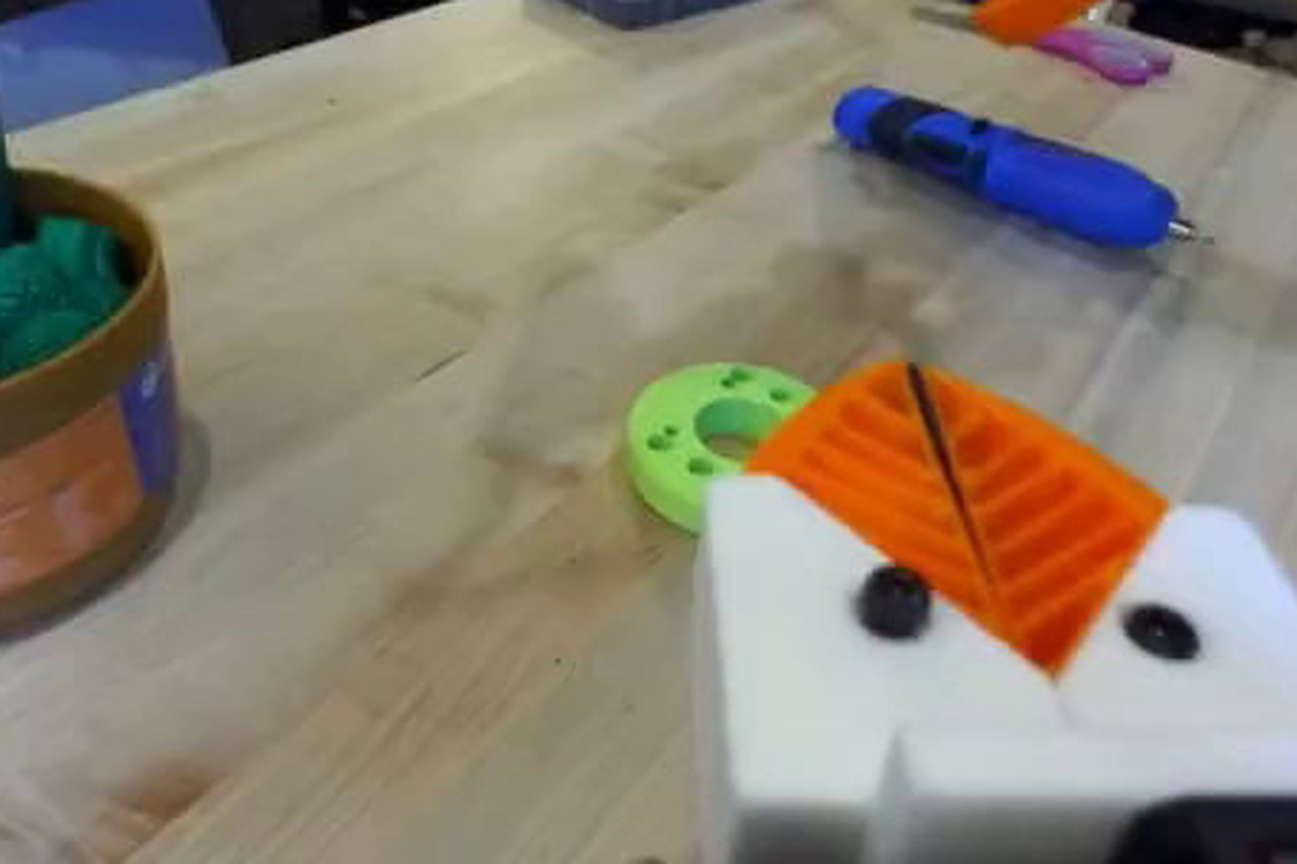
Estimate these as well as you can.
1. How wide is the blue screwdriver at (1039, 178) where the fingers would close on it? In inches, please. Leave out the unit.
1.7
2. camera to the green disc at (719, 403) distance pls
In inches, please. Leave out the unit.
16.5
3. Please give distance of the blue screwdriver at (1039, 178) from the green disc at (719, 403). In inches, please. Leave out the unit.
10.8
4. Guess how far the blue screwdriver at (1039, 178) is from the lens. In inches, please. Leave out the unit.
22.8
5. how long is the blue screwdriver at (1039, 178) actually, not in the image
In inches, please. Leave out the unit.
9.0
